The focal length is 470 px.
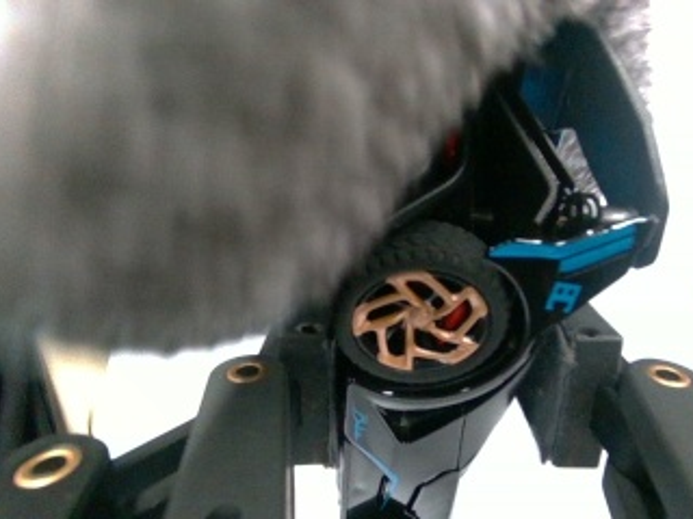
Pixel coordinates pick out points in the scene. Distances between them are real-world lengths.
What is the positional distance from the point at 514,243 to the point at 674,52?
40.6 centimetres

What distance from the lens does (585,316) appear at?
7.3 centimetres

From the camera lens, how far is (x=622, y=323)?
201 mm

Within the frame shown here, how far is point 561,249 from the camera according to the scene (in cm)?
6.5

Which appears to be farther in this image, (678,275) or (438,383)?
(678,275)

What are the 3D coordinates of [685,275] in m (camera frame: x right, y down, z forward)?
(0.164, 0.008, 0.215)

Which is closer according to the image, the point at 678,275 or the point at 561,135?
the point at 561,135

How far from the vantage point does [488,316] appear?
71 millimetres

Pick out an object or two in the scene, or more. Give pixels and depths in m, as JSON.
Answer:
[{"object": "black toy car", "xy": [529, 247], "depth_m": 0.066}]

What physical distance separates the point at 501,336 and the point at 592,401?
0.018 meters

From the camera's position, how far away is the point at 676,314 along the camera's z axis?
0.202m

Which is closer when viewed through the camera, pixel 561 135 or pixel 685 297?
pixel 561 135

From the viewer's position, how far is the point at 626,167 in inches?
2.60

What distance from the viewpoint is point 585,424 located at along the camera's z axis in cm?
7.2

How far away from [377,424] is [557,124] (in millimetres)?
59

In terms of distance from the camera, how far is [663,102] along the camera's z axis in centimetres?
30.9

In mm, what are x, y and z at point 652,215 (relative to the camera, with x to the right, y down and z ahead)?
(43, -6, 63)

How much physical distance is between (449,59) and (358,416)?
59 millimetres
